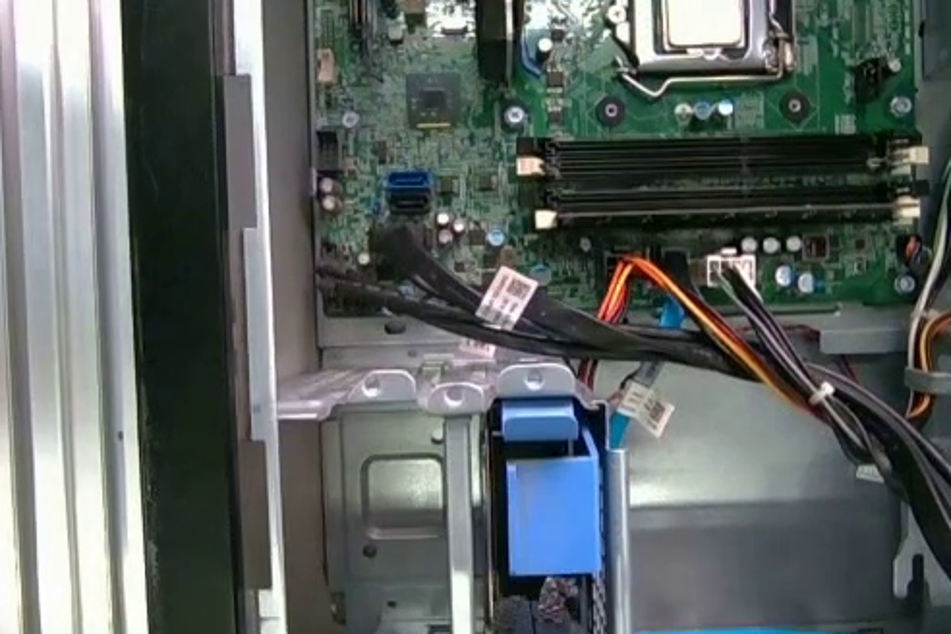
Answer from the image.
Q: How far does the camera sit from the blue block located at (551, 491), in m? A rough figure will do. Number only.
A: 0.17
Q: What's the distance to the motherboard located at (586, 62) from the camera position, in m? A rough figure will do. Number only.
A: 0.31
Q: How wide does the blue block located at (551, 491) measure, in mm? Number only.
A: 21
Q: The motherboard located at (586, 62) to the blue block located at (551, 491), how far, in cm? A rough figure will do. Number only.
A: 20
